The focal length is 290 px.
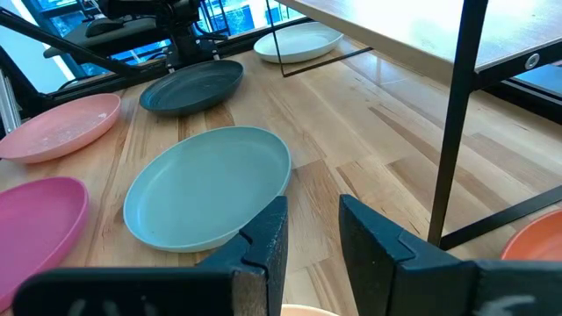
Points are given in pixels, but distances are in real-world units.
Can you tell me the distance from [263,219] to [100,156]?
1.480ft

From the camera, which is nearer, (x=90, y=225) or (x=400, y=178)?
(x=400, y=178)

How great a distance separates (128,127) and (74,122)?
163 mm

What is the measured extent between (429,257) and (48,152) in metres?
0.540

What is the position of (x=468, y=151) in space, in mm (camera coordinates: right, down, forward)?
(189, -7, 294)

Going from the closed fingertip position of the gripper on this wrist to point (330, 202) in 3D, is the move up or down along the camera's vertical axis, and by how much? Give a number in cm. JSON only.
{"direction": "down", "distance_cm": 2.4}

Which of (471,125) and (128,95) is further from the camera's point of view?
(128,95)

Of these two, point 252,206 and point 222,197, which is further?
point 222,197

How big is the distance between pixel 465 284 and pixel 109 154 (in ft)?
1.625

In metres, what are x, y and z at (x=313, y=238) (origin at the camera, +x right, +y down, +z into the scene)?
(0.024, 0.070, 0.251)

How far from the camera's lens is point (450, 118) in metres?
0.148

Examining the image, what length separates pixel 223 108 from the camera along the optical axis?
0.481 metres

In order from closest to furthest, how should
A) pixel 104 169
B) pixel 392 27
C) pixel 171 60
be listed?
1. pixel 392 27
2. pixel 104 169
3. pixel 171 60

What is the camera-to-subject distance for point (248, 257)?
61 millimetres

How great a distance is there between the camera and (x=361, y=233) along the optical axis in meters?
0.080

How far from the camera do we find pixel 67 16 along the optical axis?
123.41 inches

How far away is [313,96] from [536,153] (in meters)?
0.281

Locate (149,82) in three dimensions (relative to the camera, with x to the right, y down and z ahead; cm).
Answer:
(-32.1, -17.8, 66.5)

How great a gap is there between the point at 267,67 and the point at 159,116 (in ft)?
0.767

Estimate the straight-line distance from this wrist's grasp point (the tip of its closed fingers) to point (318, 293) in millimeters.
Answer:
133

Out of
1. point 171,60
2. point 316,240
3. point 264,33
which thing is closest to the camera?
point 316,240

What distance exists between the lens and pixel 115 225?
1.022ft

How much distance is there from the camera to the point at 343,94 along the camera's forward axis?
1.435 ft

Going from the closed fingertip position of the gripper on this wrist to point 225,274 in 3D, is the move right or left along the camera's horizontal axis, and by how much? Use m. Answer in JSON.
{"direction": "left", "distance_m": 0.018}

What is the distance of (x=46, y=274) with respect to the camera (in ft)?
0.114

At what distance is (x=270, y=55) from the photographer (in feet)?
1.866

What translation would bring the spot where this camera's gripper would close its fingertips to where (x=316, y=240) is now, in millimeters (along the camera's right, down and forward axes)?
(16, 53, 139)
